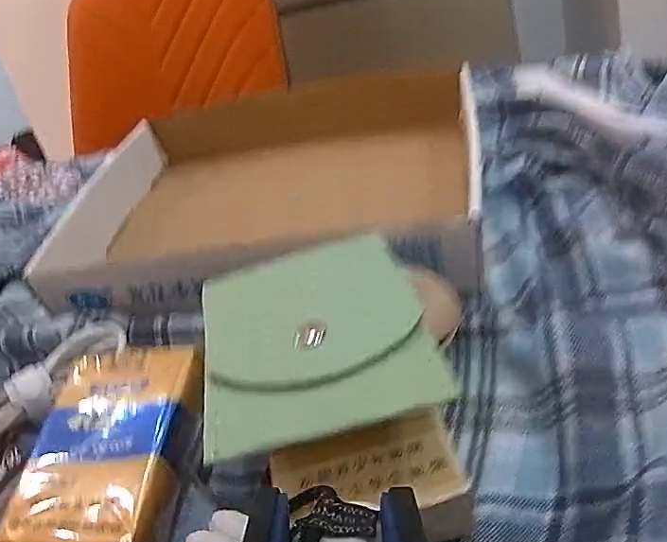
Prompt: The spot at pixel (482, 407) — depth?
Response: 0.200 metres

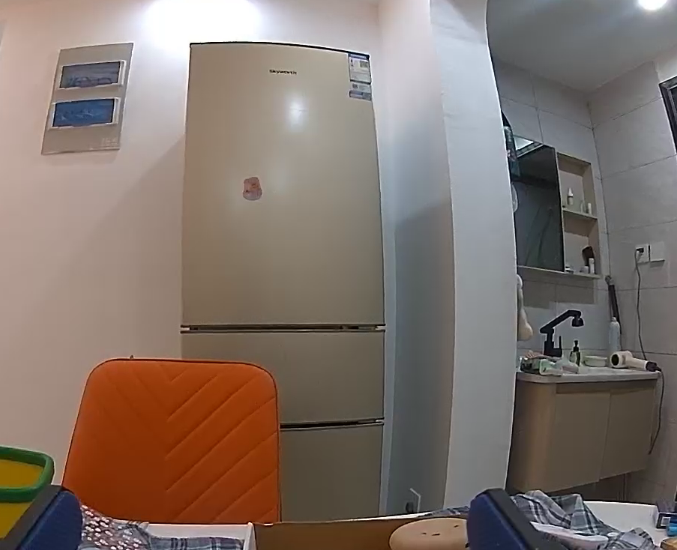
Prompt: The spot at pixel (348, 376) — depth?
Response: 1.150 metres

